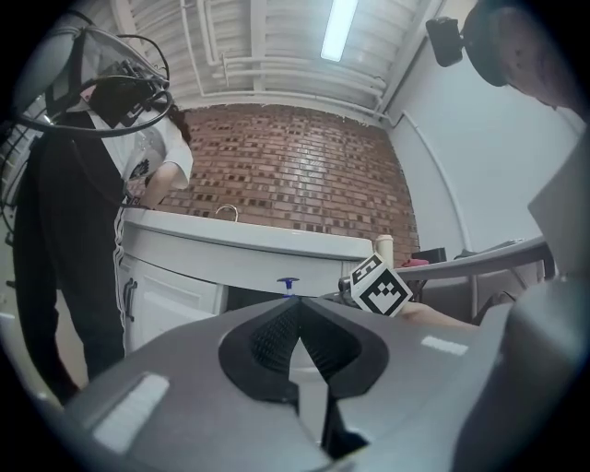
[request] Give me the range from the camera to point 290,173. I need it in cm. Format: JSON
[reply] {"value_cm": 95.1}
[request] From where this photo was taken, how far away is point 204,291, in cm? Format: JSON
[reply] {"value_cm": 27.7}
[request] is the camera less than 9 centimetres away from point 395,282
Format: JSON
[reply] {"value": false}
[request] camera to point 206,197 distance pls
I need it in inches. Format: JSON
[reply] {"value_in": 32.9}
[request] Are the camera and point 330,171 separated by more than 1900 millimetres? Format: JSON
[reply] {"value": false}
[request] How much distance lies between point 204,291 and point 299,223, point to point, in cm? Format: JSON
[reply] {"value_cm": 65.3}
